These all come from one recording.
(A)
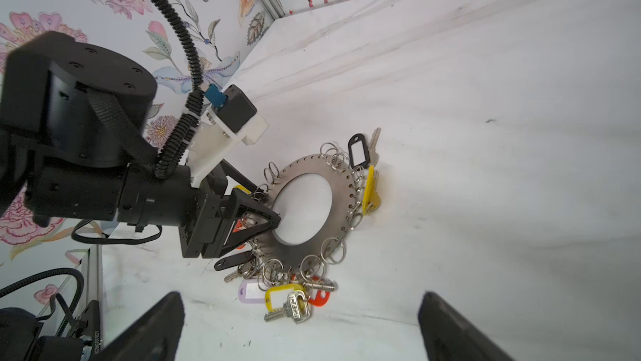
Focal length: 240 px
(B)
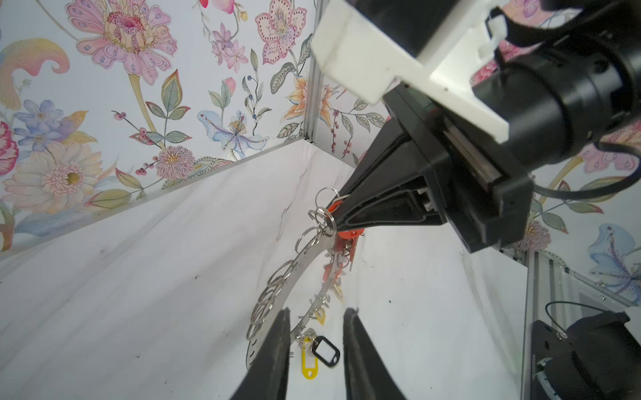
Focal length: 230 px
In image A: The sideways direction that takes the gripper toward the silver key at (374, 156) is right.
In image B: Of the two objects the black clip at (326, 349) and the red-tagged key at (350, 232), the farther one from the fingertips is the black clip.
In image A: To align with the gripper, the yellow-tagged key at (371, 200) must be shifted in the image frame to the left.
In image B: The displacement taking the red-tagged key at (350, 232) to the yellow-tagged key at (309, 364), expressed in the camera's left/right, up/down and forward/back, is 1.5 inches to the left, 7.6 inches down and 5.2 inches forward.
